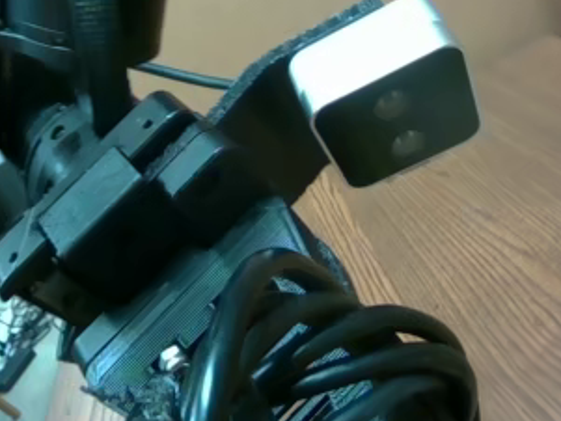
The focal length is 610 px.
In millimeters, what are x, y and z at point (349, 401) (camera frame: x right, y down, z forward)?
(12, 34, 110)

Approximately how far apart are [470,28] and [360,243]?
403 mm

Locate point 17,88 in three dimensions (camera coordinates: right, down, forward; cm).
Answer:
(-9.8, -4.6, 21.6)

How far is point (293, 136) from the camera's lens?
0.601ft

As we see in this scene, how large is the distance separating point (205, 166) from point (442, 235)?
544 millimetres

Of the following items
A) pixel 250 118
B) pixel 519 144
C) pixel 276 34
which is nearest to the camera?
pixel 250 118

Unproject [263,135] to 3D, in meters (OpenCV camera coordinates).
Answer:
(-0.005, -0.022, 0.178)

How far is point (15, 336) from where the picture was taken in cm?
265.9

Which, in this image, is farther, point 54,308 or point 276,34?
point 276,34

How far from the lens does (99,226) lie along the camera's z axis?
137 mm

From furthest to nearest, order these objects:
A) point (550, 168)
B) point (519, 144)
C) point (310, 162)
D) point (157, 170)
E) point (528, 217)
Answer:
point (519, 144) > point (550, 168) > point (528, 217) > point (310, 162) > point (157, 170)

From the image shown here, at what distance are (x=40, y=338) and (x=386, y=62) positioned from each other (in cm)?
274.7

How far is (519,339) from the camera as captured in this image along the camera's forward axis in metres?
0.51

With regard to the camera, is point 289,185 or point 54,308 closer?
point 54,308

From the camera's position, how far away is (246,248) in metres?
0.15

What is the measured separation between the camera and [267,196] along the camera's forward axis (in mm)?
153

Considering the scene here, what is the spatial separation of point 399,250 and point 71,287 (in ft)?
1.78

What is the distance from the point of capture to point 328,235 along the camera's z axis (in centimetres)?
74.1

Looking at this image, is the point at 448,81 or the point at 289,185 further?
the point at 289,185

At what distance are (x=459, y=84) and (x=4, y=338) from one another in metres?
2.91

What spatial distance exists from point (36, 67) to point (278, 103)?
0.10 metres

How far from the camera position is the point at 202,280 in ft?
0.48

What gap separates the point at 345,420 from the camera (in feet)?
0.35
